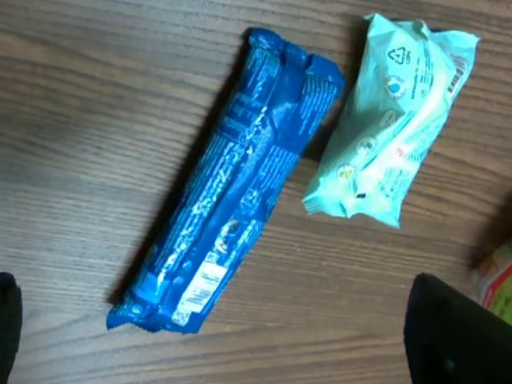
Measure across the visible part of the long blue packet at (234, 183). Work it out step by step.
True size ≈ 18.4 cm
Endpoints: (162, 328), (302, 50)
Size in the image = sqrt((302 - 162)^2 + (328 - 50)^2) = 311 px
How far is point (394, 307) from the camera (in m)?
0.360
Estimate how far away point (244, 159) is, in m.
0.245
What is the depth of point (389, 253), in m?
0.337
